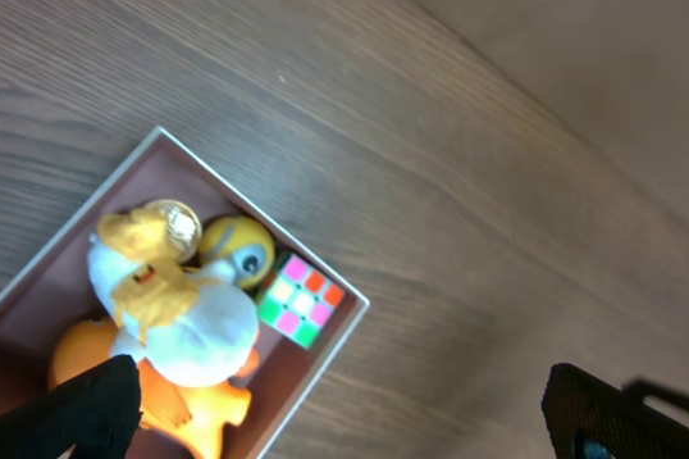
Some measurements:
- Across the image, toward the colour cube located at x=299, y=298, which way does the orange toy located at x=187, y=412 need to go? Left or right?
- right
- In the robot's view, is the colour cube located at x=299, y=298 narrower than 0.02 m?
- no
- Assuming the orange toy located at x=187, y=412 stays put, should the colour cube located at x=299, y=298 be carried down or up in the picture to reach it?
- down
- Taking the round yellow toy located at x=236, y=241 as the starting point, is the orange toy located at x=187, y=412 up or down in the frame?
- down
